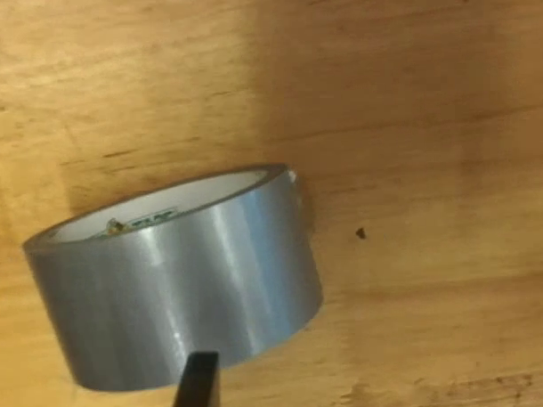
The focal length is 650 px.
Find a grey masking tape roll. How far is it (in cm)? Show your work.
Location: (182, 297)
Opposite edges: (52, 324), (308, 241)
Size in the image = √((308 - 52)² + (324 - 241)²) = 269 px
True size ≈ 8.9 cm
Distance from the camera = focal length · true size / size in the image = 650 · 8.9 / 269 = 21.5 cm
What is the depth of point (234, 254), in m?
0.20
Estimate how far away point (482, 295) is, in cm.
27.8
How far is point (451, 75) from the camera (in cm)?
25.2
